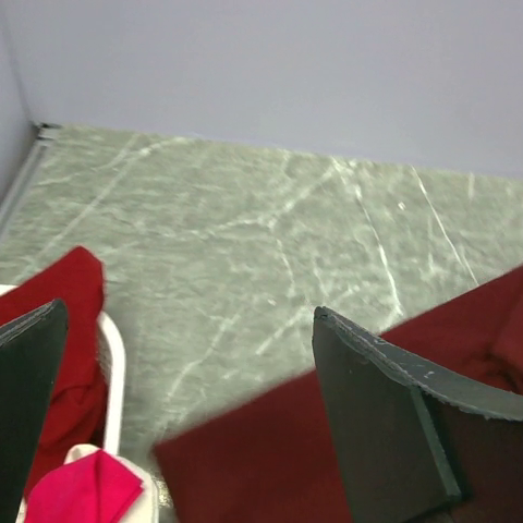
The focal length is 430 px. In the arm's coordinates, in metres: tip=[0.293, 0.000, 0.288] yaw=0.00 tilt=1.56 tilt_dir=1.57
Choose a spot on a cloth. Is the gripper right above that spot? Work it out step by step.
Cloth: pixel (258, 463)
Spot straight below the gripper: (173, 483)
Gap right in the picture ~ 0.073 m
Gap up in the picture ~ 0.018 m
Picture right, in the arm's axes = (cos(yaw), sin(yaw)) = (cos(0.00), sin(0.00)) = (1.000, 0.000)
Picture up, in the arm's axes = (-sin(yaw), cos(yaw)) = (0.000, 1.000)
Move = gap right * picture right + gap up * picture up = 0.073 * (1.000, 0.000) + 0.018 * (0.000, 1.000) = (0.073, 0.018) m
Goal = tip + move = (0.293, 0.000) + (0.073, 0.018) = (0.366, 0.018) m
Distance to move = sqrt(0.073**2 + 0.018**2) = 0.075 m
Lined up (within 0.02 m)? 0.075 >= 0.02, so no
